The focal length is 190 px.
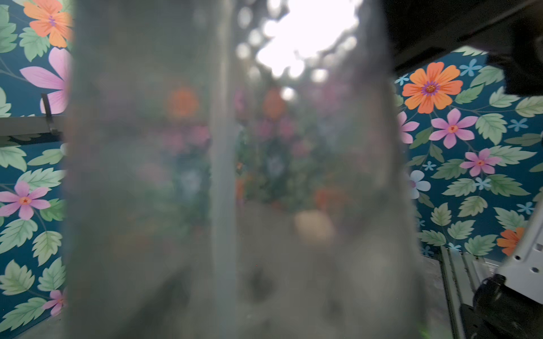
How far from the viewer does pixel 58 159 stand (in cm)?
41.5

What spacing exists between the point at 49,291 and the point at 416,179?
981 mm

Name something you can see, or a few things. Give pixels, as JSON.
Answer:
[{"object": "bottle", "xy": [147, 176]}]

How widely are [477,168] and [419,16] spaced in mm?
657

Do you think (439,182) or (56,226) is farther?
(439,182)

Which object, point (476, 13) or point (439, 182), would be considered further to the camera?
point (439, 182)

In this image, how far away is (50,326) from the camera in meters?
0.380

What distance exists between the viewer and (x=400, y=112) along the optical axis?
549 mm

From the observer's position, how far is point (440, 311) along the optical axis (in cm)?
41.3

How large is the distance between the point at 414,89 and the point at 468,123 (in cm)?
14.7

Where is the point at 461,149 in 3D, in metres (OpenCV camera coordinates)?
(0.522, -0.052, 0.494)

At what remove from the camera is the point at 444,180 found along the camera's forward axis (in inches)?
20.80

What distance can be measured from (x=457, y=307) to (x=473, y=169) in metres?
0.317

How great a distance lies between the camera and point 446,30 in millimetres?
54

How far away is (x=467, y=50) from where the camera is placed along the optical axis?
44.6 centimetres

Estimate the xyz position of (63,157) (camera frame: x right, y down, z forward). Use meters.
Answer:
(-0.444, -0.028, 0.420)

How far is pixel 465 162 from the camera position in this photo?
1.627 ft

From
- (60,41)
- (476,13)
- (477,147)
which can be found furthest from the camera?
(477,147)
